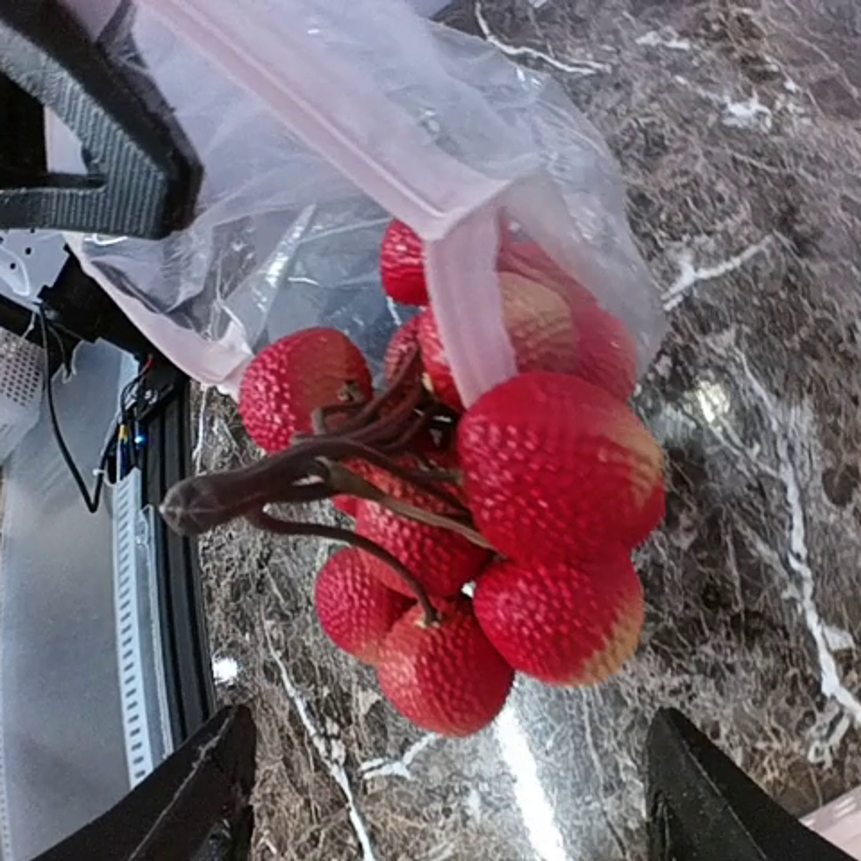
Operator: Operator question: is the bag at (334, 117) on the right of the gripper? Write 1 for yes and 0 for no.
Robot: 0
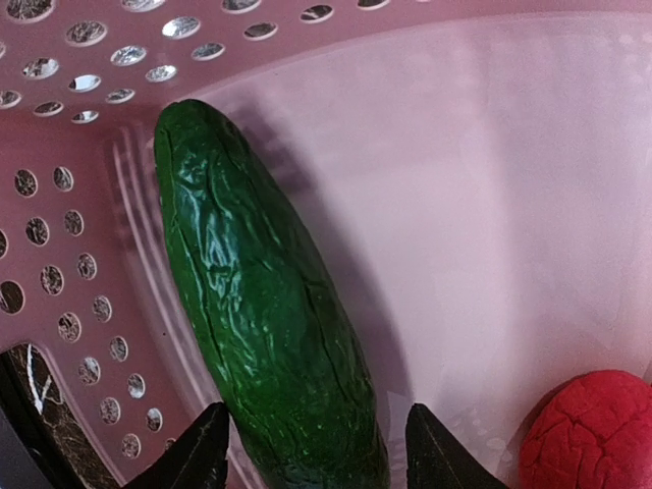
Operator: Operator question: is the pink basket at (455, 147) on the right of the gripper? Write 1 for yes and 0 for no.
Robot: 1
